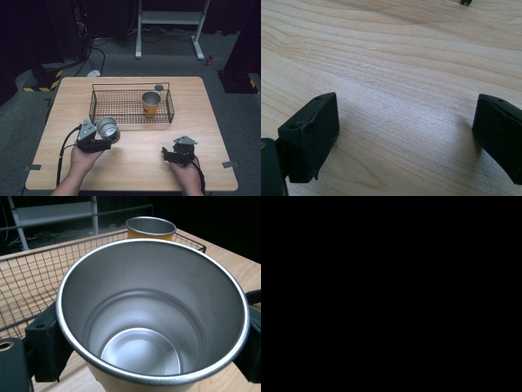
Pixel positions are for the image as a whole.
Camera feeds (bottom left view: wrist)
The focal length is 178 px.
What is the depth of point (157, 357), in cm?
11.2
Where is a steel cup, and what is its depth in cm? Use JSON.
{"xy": [152, 318], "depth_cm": 12.2}
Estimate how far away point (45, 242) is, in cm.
188.7
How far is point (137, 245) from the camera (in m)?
0.088
